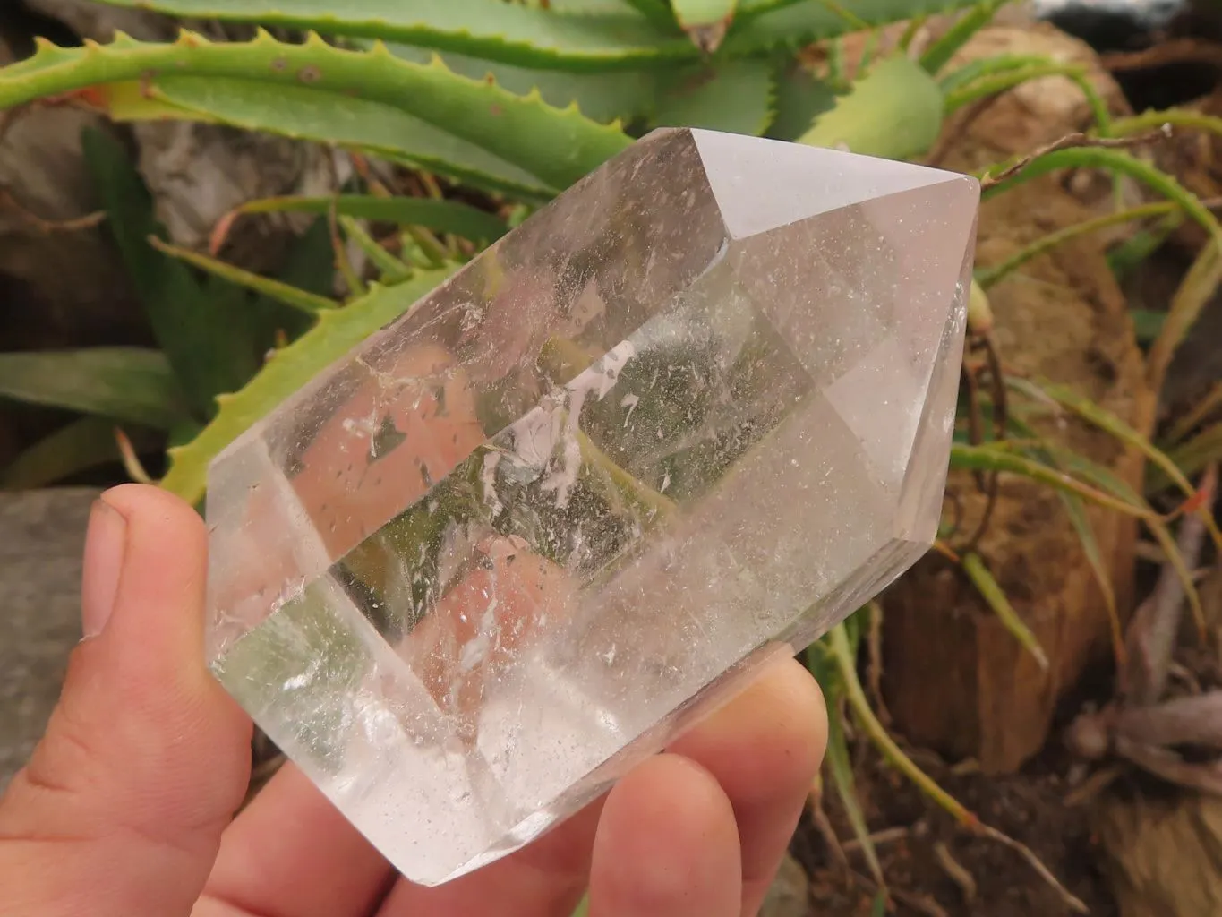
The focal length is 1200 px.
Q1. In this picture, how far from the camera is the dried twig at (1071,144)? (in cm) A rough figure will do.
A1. 27

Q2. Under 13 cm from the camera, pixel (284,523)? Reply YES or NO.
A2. NO

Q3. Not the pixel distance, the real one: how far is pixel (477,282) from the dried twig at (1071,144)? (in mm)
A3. 139

